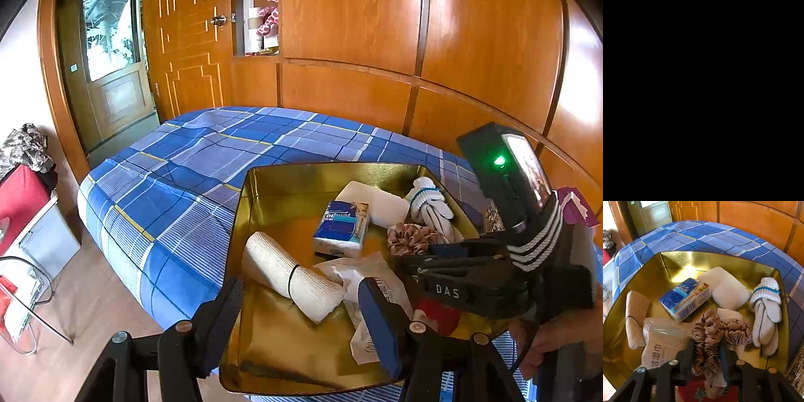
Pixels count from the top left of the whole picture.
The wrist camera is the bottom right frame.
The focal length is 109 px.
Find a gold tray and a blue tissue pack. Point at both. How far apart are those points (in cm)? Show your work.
Gold tray: pixel (620, 323), depth: about 17.3 cm
Blue tissue pack: pixel (686, 299), depth: about 15.8 cm
Difference across the image: about 15.3 cm
Depth difference = 17.3 - 15.8 = 1.5 cm
Straight-line distance = sqrt(difference across the image^2 + depth difference^2) = sqrt(15.3^2 + 1.5^2) = 15.4 cm
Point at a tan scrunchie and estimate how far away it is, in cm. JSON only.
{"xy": [709, 334], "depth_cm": 11.5}
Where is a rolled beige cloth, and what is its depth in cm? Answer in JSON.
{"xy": [635, 316], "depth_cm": 14.4}
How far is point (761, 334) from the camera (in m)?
0.13
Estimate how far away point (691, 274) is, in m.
0.24
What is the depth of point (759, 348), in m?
0.15
